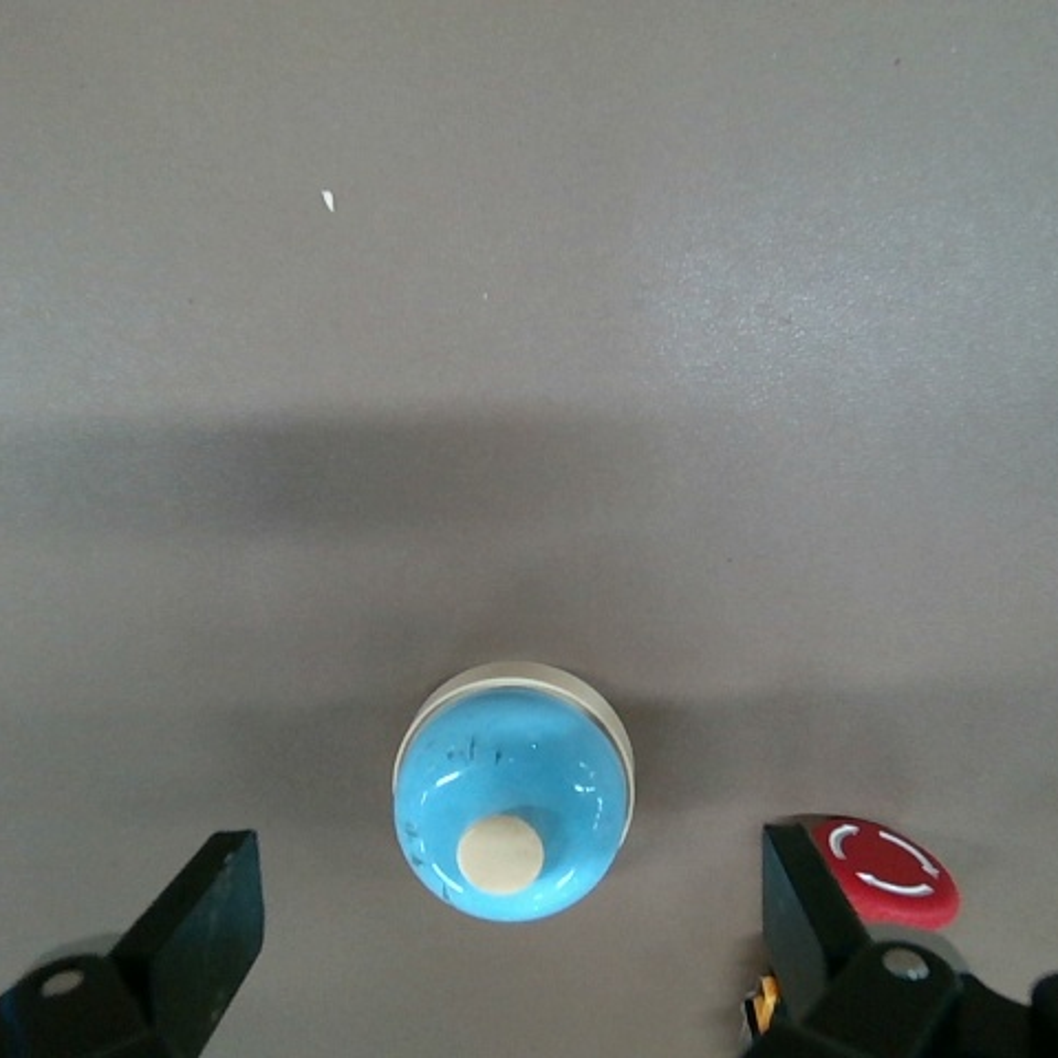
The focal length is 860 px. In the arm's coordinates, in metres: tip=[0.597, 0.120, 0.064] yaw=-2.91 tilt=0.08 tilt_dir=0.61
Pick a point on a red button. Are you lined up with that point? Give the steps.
Red button: at (893, 880)
Where the gripper would land: (529, 767)
Offset right in the image ≈ 0.088 m
Offset up in the image ≈ -0.032 m
Image right, in the arm's axes = (cos(yaw), sin(yaw)) = (cos(-2.91), sin(-2.91)) = (-0.973, -0.230)
Image up, in the arm's axes = (-sin(yaw), cos(yaw)) = (0.230, -0.973)
Move = offset right × image right + offset up × image up = 0.088 × (-0.973, -0.230) + (-0.032) × (0.230, -0.973) = (-0.093, 0.011) m
Goal = tip + move = (0.597, 0.120) + (-0.093, 0.011) = (0.504, 0.131) m
Distance to move = √((-0.093)² + 0.011²) = 0.094 m
Lined up (within 0.02 m)? 0.094 ≥ 0.02, so no
